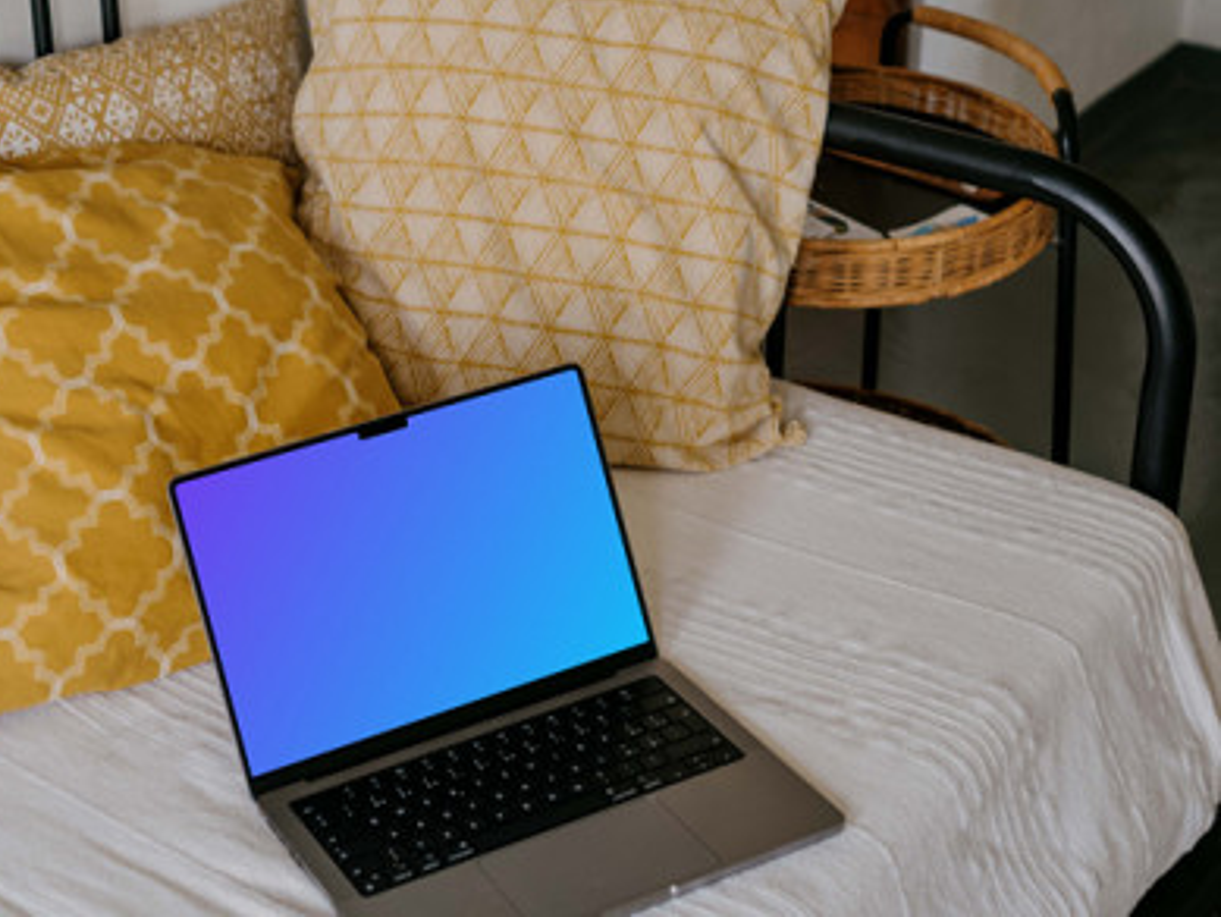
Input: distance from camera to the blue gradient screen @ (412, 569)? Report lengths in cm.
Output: The depth is 226.1 centimetres.
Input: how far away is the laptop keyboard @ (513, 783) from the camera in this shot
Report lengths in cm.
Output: 217.2 centimetres from the camera.
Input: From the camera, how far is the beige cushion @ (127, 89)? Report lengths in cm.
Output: Somewhere near 256.4 centimetres.
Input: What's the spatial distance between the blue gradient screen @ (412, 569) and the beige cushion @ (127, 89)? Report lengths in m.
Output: They're about 0.552 metres apart.
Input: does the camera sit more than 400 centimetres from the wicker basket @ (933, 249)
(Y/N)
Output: N
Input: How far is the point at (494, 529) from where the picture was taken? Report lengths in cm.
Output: Approximately 229.3 centimetres.
